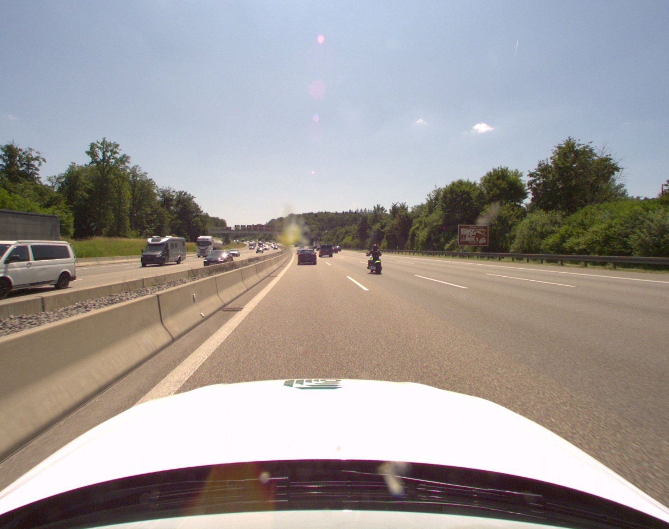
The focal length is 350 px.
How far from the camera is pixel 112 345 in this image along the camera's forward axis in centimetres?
419

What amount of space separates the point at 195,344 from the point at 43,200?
2878 inches

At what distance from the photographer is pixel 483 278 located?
15918 millimetres

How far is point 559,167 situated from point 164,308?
1724 inches

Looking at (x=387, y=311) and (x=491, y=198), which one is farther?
(x=491, y=198)

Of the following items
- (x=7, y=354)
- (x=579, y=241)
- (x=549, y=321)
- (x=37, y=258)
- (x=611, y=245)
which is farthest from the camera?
(x=579, y=241)

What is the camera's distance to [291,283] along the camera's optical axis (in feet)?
49.0

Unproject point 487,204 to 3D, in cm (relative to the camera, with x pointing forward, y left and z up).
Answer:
(4548, -1899, 747)

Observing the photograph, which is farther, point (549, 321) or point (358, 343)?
point (549, 321)

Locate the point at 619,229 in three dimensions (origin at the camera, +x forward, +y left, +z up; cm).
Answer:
(2672, -2014, 250)

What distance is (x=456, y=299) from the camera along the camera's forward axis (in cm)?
993

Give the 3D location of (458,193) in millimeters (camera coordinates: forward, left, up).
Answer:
(57282, -19429, 11224)

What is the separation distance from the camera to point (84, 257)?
597 inches

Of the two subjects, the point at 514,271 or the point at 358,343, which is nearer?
the point at 358,343

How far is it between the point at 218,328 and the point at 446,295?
704 cm

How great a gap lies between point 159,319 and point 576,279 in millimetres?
15705

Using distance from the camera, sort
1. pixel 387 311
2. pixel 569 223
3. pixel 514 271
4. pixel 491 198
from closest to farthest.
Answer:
pixel 387 311 < pixel 514 271 < pixel 569 223 < pixel 491 198

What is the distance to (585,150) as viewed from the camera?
39274mm

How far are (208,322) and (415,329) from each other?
411 cm

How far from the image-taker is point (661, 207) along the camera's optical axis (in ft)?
81.3

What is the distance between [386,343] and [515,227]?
42.5 metres

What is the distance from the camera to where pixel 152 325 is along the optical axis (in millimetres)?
5296

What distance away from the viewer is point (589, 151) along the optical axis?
1541 inches
